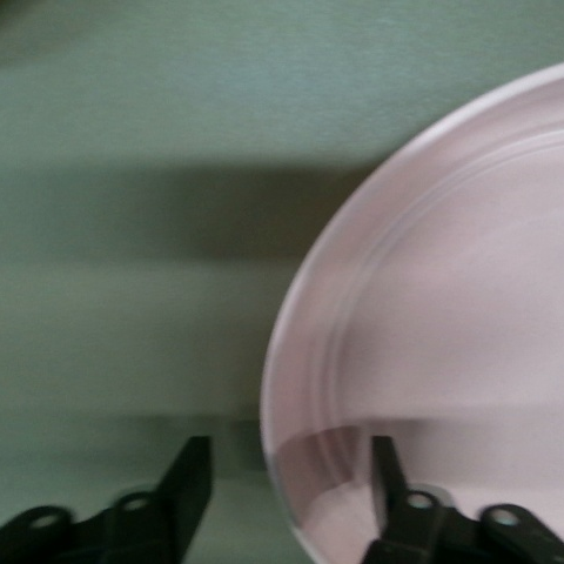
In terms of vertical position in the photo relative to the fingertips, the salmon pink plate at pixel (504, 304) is further up.
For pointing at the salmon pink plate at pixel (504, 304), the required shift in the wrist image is up.
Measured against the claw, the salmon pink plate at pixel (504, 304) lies right.
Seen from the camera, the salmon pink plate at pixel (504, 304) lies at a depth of 14.0 cm.
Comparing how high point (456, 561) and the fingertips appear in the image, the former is lower.
